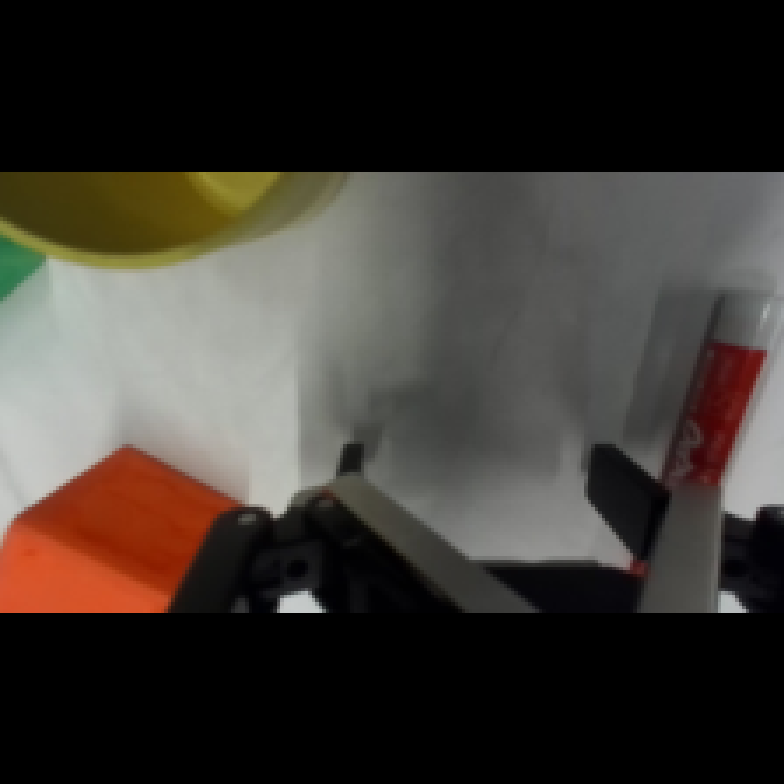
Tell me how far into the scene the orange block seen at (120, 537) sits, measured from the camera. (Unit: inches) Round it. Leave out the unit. 5
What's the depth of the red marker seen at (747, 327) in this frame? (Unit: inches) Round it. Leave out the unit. 5
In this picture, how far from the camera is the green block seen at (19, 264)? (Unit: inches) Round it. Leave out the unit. 6
